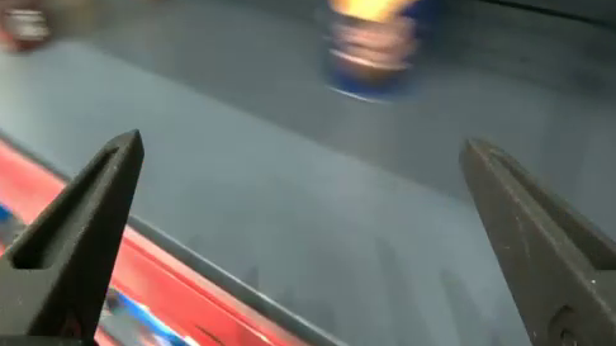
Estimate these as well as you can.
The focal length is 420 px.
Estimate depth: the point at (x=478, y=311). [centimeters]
22.9 cm
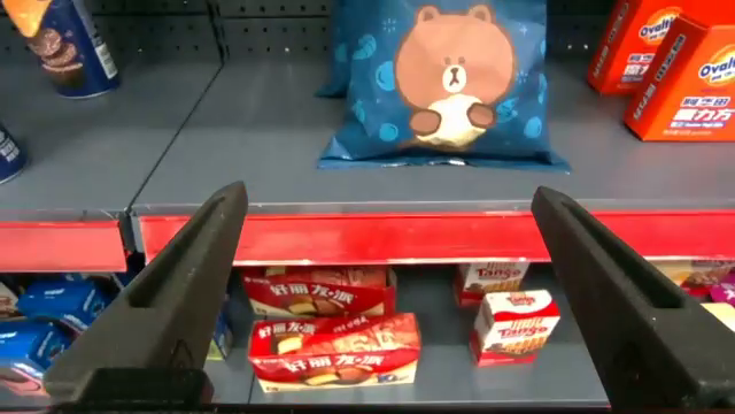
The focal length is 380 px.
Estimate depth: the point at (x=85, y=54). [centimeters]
39.8 cm
